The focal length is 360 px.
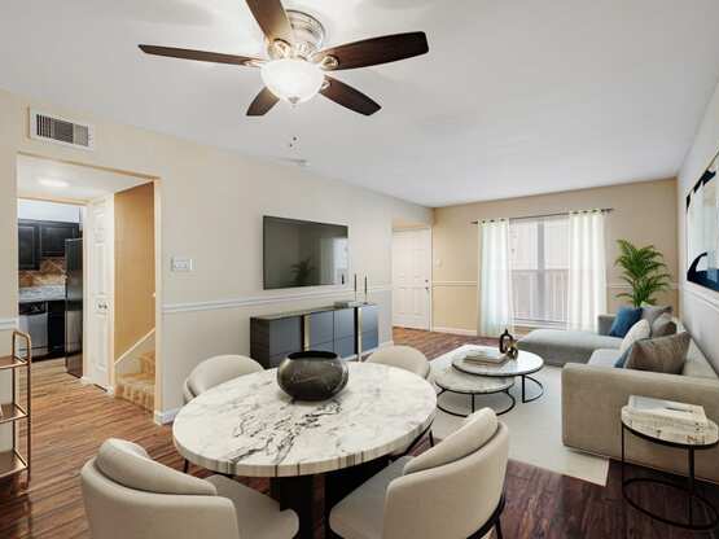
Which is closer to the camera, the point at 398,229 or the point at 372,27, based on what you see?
the point at 372,27

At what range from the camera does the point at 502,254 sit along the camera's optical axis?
241 inches

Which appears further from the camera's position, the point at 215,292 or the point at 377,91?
the point at 215,292

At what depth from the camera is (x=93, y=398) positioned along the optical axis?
3.72 m

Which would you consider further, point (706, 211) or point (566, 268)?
point (566, 268)

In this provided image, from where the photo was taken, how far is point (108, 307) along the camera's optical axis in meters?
4.04

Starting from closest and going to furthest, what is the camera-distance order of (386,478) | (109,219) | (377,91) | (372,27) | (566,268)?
(386,478), (372,27), (377,91), (109,219), (566,268)

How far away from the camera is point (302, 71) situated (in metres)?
1.50

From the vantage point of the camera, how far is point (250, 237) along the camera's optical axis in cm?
377

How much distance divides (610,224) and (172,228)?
565cm

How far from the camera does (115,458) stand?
101 cm

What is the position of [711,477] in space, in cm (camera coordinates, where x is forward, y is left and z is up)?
(195, -195, -115)

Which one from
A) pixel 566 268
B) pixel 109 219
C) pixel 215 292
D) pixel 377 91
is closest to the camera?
pixel 377 91

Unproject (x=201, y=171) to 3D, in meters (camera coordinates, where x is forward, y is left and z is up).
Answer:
(3.38, 1.45, 0.90)

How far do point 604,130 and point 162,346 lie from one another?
4.16 meters

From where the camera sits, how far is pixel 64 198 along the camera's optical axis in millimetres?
4328

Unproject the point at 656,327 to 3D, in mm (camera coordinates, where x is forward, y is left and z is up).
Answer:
(2938, -2464, -479)

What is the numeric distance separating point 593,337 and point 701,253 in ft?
5.79

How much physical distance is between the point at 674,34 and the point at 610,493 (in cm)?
243

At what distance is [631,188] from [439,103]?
4171mm

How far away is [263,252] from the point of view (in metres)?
3.86

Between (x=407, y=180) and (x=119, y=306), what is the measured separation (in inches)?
143

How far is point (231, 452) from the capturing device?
44.5 inches
